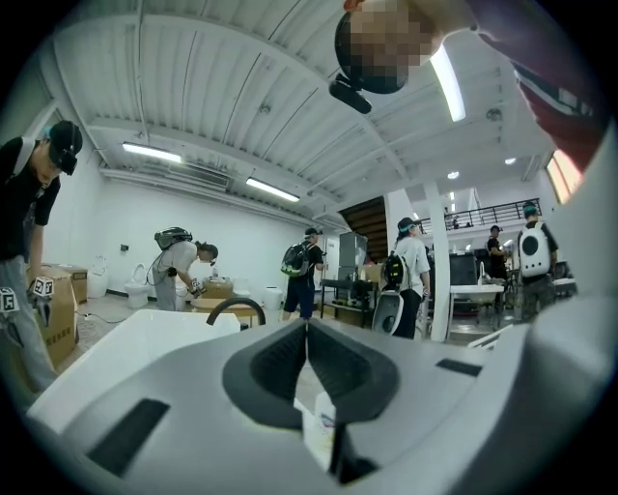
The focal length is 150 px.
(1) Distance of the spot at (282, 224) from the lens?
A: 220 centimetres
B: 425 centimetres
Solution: B: 425 centimetres
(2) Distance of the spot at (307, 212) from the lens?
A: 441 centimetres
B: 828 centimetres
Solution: A: 441 centimetres
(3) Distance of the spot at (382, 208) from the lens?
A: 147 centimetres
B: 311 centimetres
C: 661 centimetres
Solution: B: 311 centimetres
